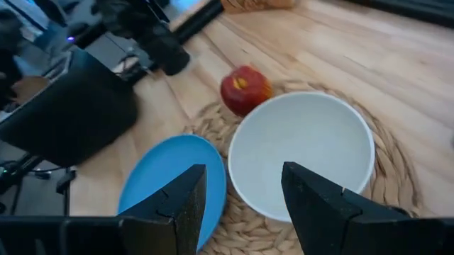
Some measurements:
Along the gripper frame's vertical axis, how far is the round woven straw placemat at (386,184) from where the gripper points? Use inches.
Down 3.6 in
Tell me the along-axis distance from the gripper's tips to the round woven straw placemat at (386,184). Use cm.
12.1 cm
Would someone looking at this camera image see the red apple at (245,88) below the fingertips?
No
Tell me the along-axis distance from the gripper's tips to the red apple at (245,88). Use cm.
22.5 cm
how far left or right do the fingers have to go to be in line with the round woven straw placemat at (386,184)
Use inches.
Right 6.7 in
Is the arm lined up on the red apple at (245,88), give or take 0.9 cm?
No
